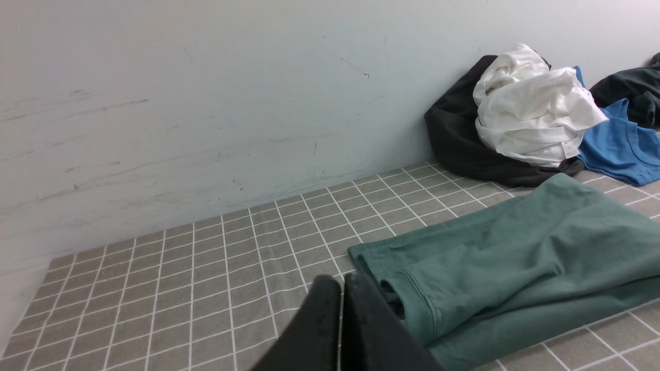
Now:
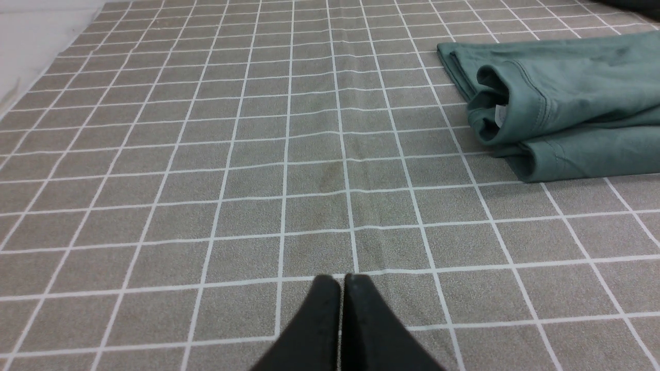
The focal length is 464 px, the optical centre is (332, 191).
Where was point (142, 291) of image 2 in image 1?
out of view
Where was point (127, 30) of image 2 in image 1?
[75, 288]
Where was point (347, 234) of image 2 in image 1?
out of view
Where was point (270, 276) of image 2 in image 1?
out of view
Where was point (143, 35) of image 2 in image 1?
[91, 290]
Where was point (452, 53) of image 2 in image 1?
[360, 256]
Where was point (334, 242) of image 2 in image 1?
out of view
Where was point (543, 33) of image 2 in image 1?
[428, 217]
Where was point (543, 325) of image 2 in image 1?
out of view
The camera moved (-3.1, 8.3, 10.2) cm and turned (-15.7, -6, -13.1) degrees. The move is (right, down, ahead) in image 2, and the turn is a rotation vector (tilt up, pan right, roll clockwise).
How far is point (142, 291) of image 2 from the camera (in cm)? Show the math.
In image 1: out of view, so can't triangulate
Depth ≈ 28.6 cm
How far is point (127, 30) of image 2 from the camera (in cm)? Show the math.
In image 1: (75, 288)
Lens distortion: small
With the camera's turn undone = (75, 288) rotated by (15.7, 6, 13.1) degrees = (135, 107)
Shift in y = 107 - 30 = 77 px
Pixels from centre = 107 - 191 = -84 px
Depth = (focal length * move down - pixels from centre * move ahead) / shift = (464 * 8.3 - (-84) * 10.2) / 77 = (3851.2 - (-856.8)) / 77 = 4708 / 77 = 61.1 cm
